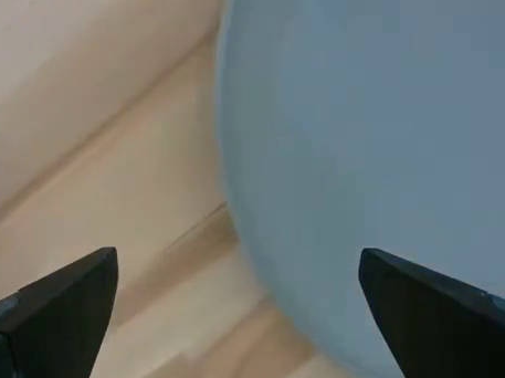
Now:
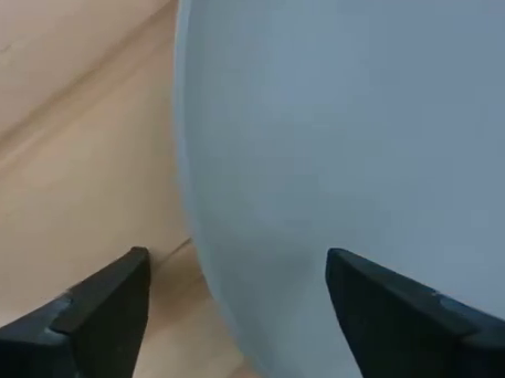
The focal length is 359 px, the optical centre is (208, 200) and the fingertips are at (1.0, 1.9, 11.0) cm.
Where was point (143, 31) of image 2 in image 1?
[193, 54]
